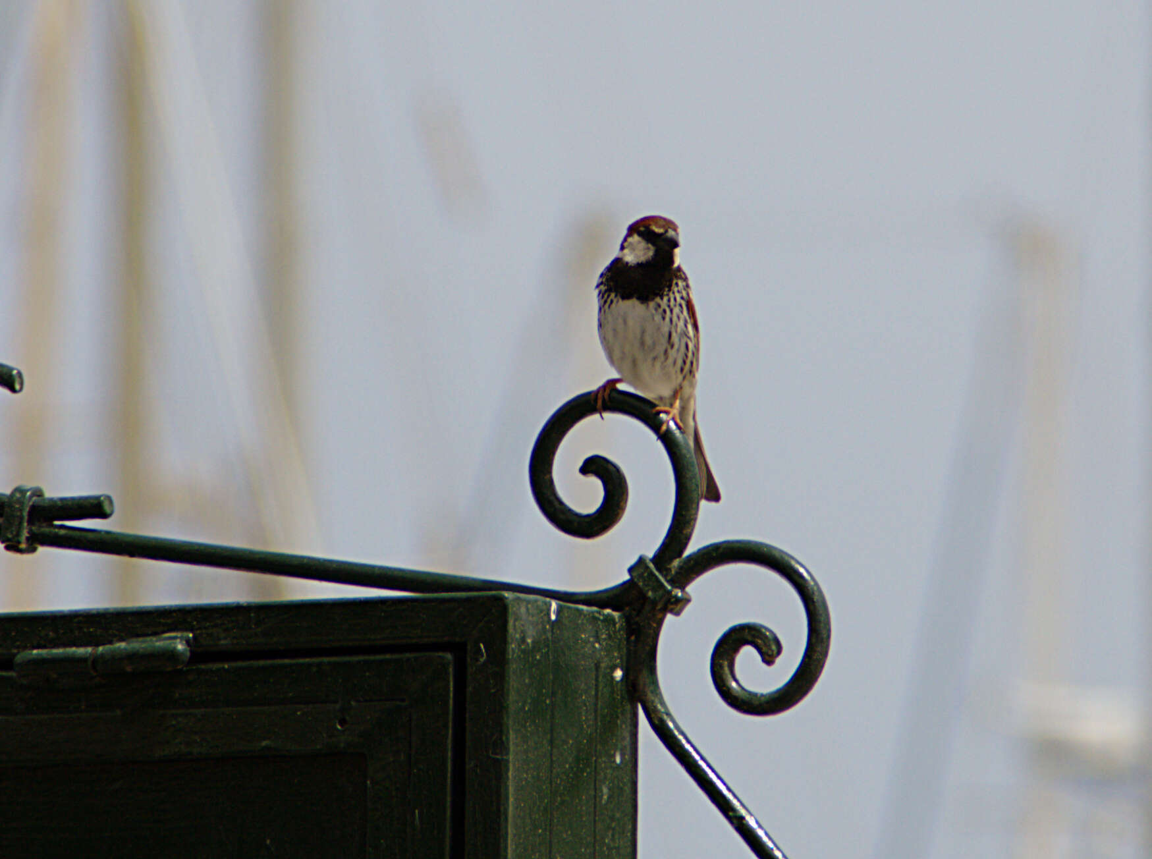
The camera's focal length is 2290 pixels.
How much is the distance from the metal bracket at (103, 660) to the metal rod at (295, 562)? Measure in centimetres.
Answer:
11
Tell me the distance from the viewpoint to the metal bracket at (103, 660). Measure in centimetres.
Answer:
112
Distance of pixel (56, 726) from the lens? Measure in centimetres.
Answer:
115
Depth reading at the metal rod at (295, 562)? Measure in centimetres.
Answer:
118
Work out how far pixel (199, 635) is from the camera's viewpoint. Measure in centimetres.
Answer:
114
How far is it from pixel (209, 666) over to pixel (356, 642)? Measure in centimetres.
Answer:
8
